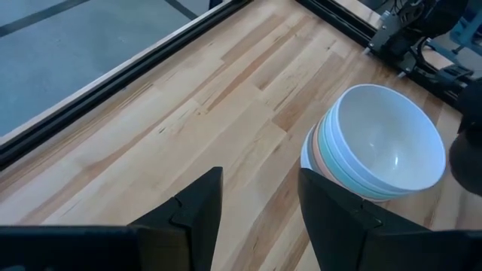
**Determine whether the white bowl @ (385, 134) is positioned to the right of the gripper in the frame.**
yep

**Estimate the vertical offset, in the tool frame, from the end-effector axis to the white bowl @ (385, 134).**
down: 6.1 cm

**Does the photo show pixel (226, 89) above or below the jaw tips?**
above

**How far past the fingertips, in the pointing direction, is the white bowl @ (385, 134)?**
23.9 cm

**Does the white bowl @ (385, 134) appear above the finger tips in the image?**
yep

